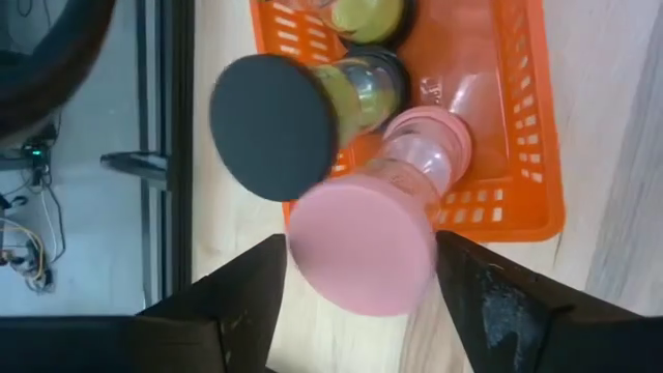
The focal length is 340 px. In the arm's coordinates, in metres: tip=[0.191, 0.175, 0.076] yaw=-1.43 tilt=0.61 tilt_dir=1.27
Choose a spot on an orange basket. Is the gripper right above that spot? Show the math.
Orange basket: at (518, 155)
Going straight down, the gripper lands at: (364, 248)
Offset right in the picture ≈ 0.039 m
Offset up in the picture ≈ 0.030 m
Picture right, in the arm's axes = (cos(yaw), sin(yaw)) = (cos(-1.43), sin(-1.43)) = (0.140, -0.990)
Picture up, in the arm's axes = (-sin(yaw), cos(yaw)) = (0.990, 0.140)
Move = offset right * picture right + offset up * picture up = 0.039 * (0.140, -0.990) + 0.030 * (0.990, 0.140) = (0.035, -0.034) m
Target = tip + move = (0.191, 0.175) + (0.035, -0.034) = (0.226, 0.141) m
Length of the move = sqrt(0.035^2 + (-0.034)^2) = 0.049 m
Lined up (within 0.02 m)? 0.049 >= 0.02, so no
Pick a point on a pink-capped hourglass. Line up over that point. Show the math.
Pink-capped hourglass: at (388, 197)
Going straight down, the gripper lands at: (364, 248)
Offset right in the picture ≈ 0.014 m
Offset up in the picture ≈ 0.018 m
Picture right, in the arm's axes = (cos(yaw), sin(yaw)) = (cos(-1.43), sin(-1.43)) = (0.140, -0.990)
Picture up, in the arm's axes = (-sin(yaw), cos(yaw)) = (0.990, 0.140)
Move = offset right * picture right + offset up * picture up = 0.014 * (0.140, -0.990) + 0.018 * (0.990, 0.140) = (0.020, -0.011) m
Target = tip + move = (0.191, 0.175) + (0.020, -0.011) = (0.211, 0.164) m
Length of the move = sqrt(0.020^2 + (-0.011)^2) = 0.023 m
Lined up before moving (within 0.02 m)? 0.023 >= 0.02, so no
